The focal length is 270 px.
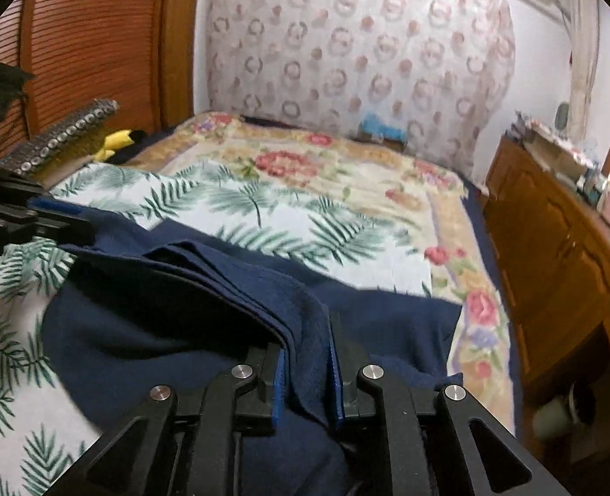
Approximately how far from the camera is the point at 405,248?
25.5 cm

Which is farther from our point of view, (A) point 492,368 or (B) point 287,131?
(B) point 287,131

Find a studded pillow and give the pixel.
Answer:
(60, 136)

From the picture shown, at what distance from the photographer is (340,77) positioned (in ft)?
5.221

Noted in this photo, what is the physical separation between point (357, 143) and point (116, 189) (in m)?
1.144

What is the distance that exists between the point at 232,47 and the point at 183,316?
2.215 meters

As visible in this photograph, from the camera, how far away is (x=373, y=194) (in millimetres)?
891

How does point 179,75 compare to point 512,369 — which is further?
point 179,75

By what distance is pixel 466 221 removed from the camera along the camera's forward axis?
0.854 metres

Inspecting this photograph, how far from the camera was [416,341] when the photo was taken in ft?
0.400

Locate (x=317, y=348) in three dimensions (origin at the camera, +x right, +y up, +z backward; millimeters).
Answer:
(5, -36, -92)

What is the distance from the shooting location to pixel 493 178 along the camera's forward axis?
1571 mm

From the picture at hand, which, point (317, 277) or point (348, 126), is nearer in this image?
point (317, 277)

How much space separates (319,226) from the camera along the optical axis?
0.268 meters

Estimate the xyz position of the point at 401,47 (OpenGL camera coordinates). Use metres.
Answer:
(0.634, 1.325, -1.334)

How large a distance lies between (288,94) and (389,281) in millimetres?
1939

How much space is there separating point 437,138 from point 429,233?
124.4 cm

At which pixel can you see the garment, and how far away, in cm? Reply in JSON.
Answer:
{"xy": [140, 319], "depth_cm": 12.5}

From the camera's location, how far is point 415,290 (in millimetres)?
215
